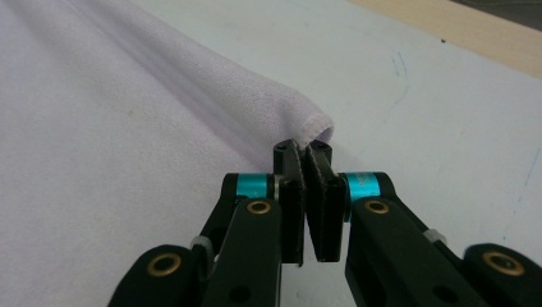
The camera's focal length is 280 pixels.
### Guess how far the rolled hem at (281, 109) is from the lens.
a) 13.4 centimetres
b) 49.7 centimetres
c) 25.8 centimetres
a

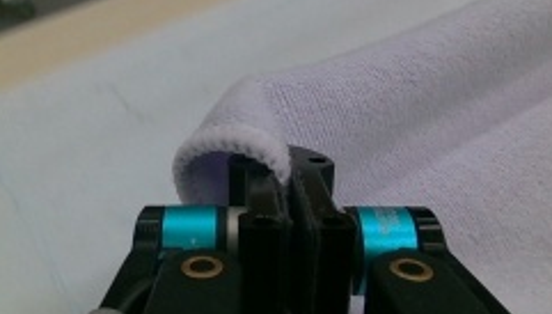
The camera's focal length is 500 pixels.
### Guess how far point (470, 232) is from the lens.
a) 20.5 centimetres
b) 29.1 centimetres
a

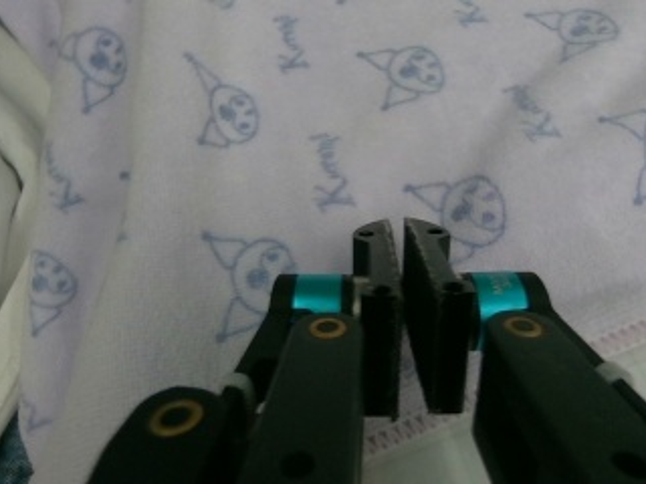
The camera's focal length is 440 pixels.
### Guess how far the towel at (487, 111) is from the lens.
a) 9.7 centimetres
b) 17.3 centimetres
b

